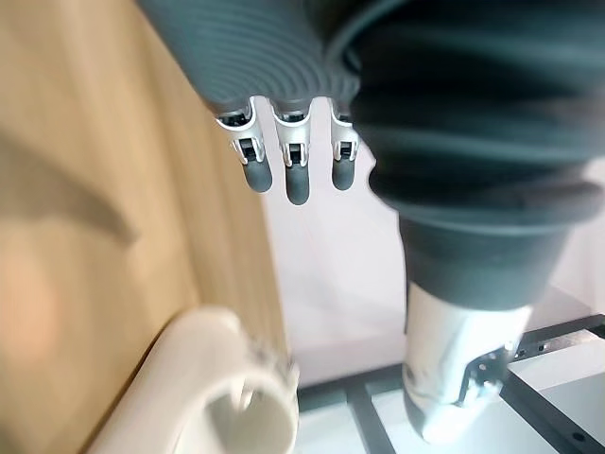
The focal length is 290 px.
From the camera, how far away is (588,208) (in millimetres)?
52

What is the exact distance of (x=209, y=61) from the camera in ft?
0.221

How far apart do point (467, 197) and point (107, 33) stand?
0.181 metres

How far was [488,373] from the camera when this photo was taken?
7.1 centimetres

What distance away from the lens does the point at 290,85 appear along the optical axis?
0.244ft

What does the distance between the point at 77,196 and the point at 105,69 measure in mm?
67

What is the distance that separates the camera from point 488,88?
0.151ft

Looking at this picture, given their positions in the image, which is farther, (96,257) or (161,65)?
(161,65)

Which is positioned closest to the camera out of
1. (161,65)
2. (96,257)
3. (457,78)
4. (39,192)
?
(457,78)

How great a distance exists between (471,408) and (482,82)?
3.26 inches

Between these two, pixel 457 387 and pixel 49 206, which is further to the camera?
pixel 49 206

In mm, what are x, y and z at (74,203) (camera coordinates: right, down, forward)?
(-98, -13, 118)

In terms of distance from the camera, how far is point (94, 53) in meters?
0.132

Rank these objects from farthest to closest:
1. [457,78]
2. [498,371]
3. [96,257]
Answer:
[96,257] > [498,371] > [457,78]

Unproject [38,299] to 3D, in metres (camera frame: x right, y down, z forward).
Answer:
(-0.095, 0.022, 0.099)

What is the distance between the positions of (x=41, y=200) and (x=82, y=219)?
0.80 inches

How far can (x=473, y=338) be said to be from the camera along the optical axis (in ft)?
0.208

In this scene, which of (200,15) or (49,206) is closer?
(200,15)

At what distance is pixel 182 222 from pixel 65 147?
98mm

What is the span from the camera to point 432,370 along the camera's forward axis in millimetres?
77

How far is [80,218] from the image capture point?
12.1 centimetres

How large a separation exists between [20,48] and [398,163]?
0.136m

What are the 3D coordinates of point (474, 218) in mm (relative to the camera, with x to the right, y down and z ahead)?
(30, -3, 53)
